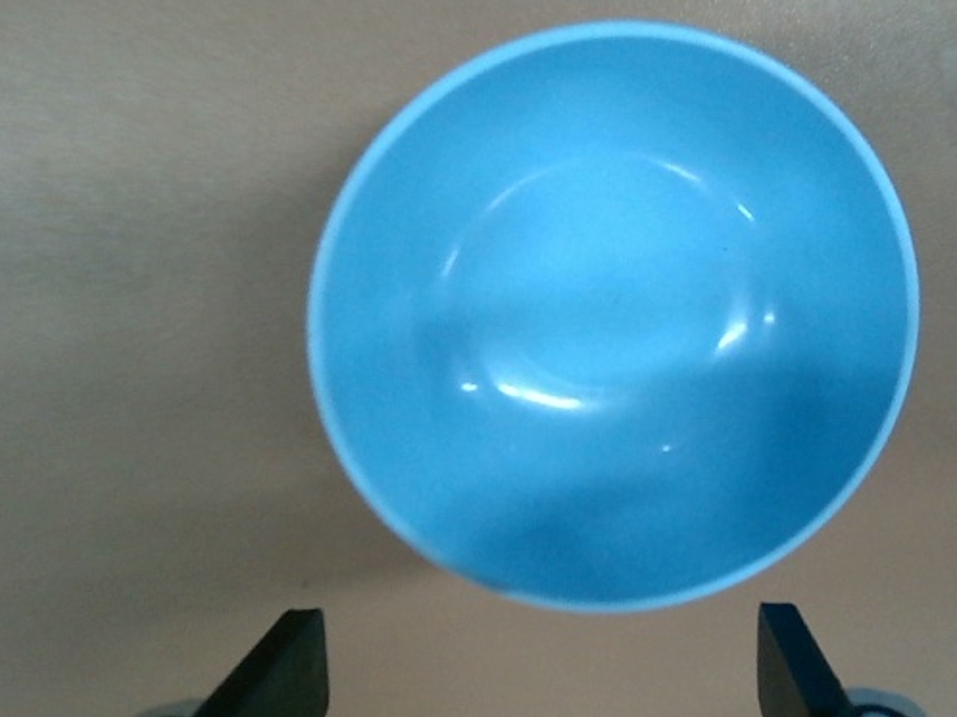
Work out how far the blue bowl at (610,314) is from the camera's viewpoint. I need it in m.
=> 0.203 m
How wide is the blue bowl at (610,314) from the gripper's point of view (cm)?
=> 13.2 cm
